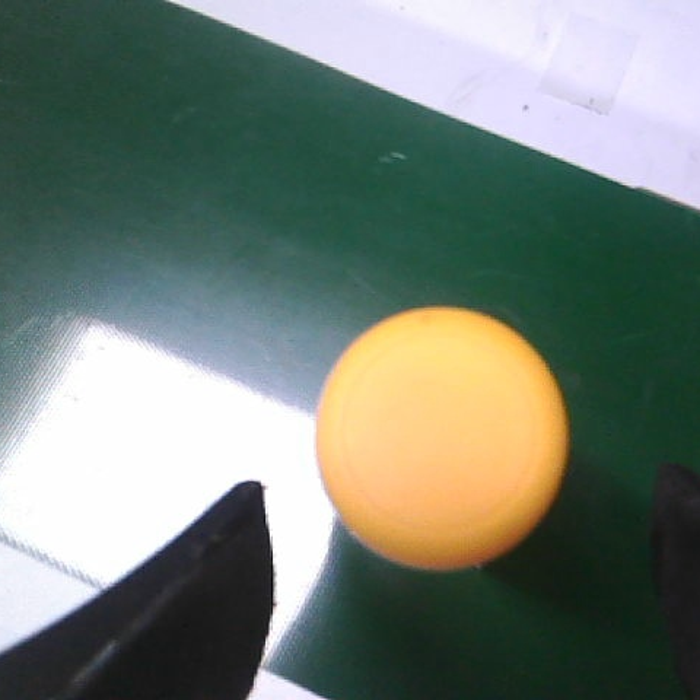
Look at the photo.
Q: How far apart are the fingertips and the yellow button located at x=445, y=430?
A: ~0.8 in.
